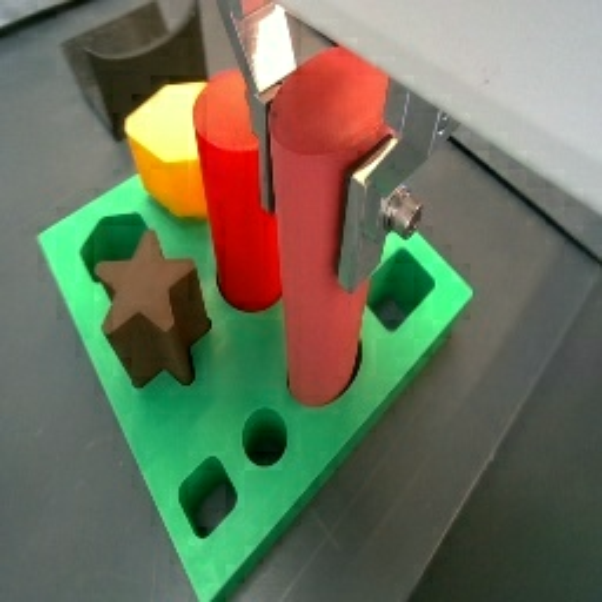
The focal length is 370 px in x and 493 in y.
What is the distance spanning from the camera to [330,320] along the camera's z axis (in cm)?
17.9

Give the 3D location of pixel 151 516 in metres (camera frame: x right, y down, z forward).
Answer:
(-0.094, 0.106, 0.242)

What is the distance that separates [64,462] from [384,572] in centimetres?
22.3

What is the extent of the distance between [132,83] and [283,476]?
0.332m

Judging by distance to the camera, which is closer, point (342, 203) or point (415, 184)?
point (342, 203)

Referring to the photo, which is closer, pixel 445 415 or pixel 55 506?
pixel 55 506

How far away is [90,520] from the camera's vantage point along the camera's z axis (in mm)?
239

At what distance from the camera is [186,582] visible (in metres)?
0.227

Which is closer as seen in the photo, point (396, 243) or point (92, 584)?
point (92, 584)

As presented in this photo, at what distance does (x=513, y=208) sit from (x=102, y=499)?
41.3cm

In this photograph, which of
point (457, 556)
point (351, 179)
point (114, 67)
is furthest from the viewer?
point (114, 67)

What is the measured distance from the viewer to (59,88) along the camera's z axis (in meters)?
0.427

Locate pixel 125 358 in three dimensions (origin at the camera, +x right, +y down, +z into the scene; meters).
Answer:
(-0.093, 0.023, 0.202)

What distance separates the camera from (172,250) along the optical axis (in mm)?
271

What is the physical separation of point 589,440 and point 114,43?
1.712 ft

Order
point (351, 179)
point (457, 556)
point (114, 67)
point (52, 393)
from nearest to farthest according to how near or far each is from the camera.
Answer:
1. point (351, 179)
2. point (457, 556)
3. point (52, 393)
4. point (114, 67)

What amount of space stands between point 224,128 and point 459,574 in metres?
0.224

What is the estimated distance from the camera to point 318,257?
15.4 centimetres

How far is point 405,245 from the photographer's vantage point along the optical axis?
0.924 feet

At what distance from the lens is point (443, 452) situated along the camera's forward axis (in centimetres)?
26.6

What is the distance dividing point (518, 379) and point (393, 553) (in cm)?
14.8

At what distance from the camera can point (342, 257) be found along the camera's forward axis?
147 millimetres

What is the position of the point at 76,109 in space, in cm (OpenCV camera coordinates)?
(-24.6, -16.5, 41.2)
